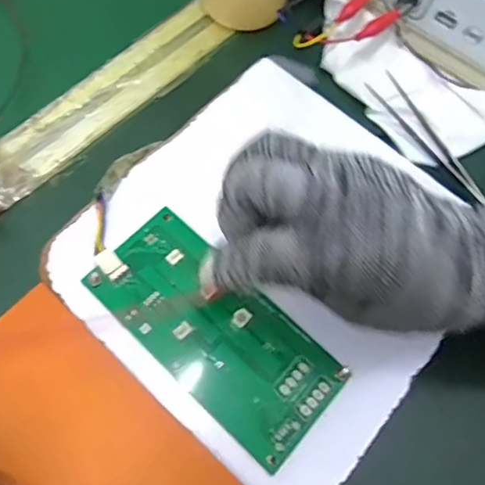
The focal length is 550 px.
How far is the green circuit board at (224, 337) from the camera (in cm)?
28.3
